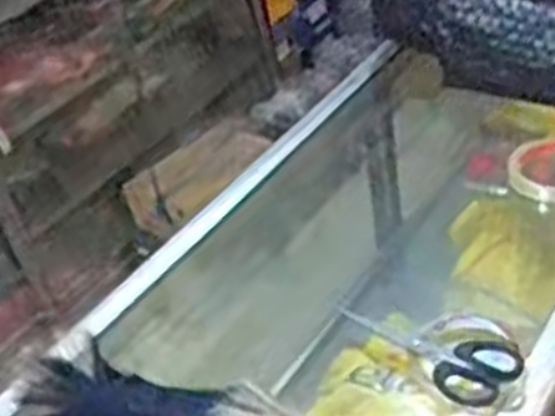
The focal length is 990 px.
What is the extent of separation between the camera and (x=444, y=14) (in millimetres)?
1021

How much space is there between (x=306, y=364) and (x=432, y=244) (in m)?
0.317

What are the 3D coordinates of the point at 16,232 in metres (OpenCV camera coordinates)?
(-0.557, 0.057, 2.288)

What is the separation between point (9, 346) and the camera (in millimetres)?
2332

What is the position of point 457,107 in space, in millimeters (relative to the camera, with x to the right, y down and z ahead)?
(236, -131, 1285)

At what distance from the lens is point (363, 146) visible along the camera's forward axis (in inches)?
50.04

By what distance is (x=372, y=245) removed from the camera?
131.1cm

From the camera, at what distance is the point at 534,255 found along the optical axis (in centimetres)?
109.6

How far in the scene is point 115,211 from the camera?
2.539 meters

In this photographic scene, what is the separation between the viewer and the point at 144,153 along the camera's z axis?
2.794 m

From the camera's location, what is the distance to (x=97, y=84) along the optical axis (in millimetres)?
2668

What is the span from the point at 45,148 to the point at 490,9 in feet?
5.915

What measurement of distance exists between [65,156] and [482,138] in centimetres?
155.0

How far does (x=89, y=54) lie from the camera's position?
264.7 cm

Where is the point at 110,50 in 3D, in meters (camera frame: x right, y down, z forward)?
(-0.416, -0.402, 2.686)
